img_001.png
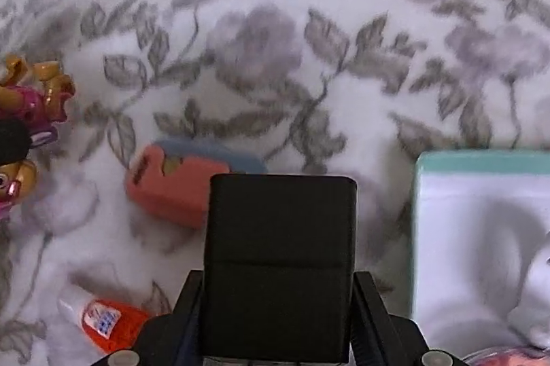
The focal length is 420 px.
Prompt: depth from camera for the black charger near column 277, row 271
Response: 103 millimetres

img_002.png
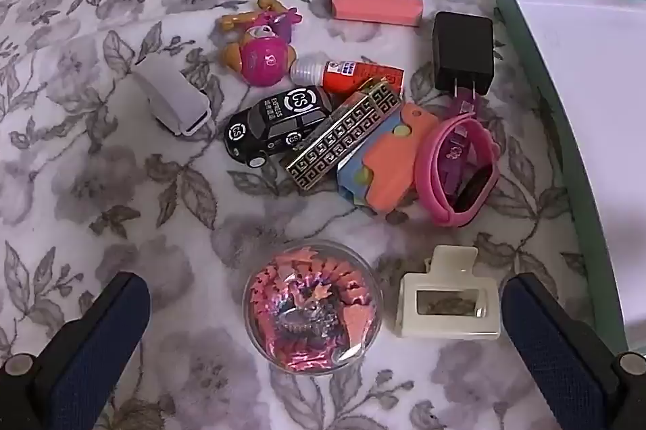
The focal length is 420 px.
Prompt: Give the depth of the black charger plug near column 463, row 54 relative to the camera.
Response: 260 millimetres

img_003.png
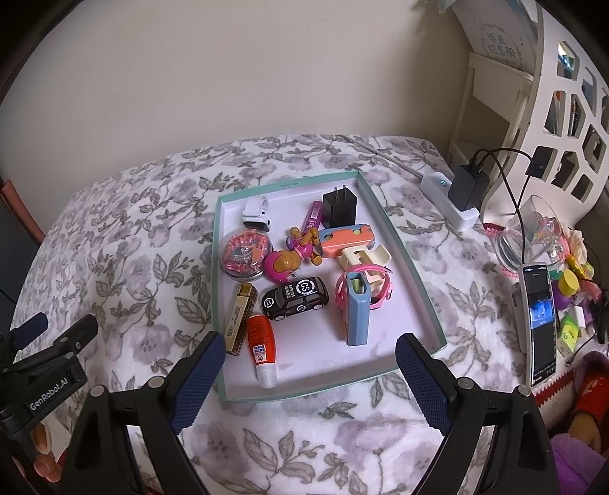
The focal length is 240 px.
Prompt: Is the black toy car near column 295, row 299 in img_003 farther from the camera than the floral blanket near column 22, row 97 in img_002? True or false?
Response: false

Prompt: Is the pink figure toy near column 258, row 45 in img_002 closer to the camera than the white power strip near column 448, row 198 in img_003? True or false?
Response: true

